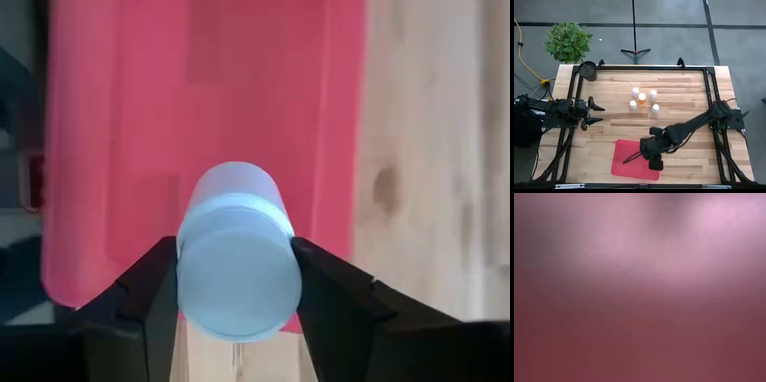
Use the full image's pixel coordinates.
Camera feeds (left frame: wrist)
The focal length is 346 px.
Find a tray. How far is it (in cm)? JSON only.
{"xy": [180, 118], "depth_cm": 27.0}
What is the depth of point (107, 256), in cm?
28.2
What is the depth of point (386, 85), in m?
0.248
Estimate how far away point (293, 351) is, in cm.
26.4
